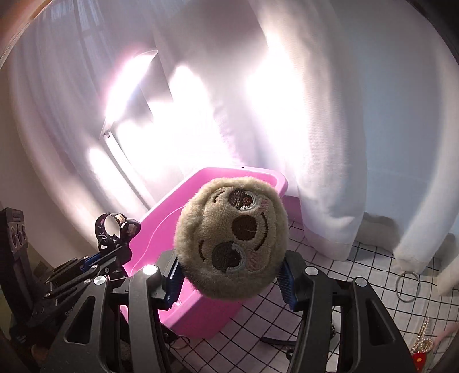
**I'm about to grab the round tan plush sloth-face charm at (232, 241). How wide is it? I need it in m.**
0.061 meters

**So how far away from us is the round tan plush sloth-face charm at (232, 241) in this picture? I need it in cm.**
Looks like 8.6 centimeters.

